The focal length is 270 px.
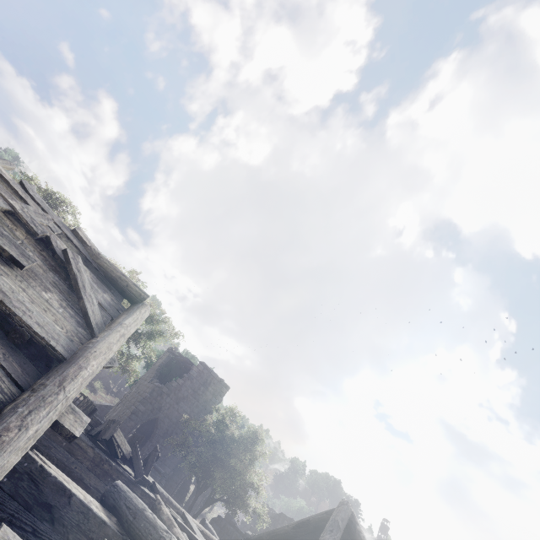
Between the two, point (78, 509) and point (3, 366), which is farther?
point (78, 509)

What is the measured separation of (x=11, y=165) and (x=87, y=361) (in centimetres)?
527

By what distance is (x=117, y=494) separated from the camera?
473 centimetres

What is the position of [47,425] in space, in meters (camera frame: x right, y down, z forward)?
(-2.40, 1.68, 2.91)

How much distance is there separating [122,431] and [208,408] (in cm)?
716

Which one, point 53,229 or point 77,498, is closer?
point 77,498

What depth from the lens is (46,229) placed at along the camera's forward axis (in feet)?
18.0

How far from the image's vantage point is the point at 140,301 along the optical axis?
677 cm

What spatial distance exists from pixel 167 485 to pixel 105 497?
78.8 ft

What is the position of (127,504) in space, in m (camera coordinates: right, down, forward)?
(-2.42, 3.98, 4.59)

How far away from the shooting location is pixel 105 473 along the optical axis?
23.9 feet

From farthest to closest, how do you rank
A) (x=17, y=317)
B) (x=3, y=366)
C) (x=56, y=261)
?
(x=56, y=261) → (x=17, y=317) → (x=3, y=366)

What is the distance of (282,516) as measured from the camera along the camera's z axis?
79.9 ft

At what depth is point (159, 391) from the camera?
76.0 ft

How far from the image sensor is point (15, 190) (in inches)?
210

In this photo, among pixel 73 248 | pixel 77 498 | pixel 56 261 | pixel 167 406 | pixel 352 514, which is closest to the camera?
pixel 77 498

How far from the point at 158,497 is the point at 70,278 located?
24.5 feet

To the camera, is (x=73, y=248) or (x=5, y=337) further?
(x=73, y=248)

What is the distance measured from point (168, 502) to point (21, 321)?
985cm

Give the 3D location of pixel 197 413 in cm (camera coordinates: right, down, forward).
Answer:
(-666, 1312, 2462)

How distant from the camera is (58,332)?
13.0 ft

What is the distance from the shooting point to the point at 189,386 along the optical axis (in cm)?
2477

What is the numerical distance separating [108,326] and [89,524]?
9.72ft
